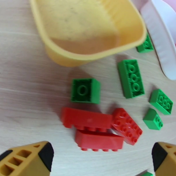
- Along the tool's pointing axis, how far past the tip is the legos seen at 130,77? (Unit: centimetres) Tell me briefly.
- Roughly 12.7 cm.
- Gripper pointing at the legos seen at 130,77 with under 3 cm of offset from its axis?
- nope
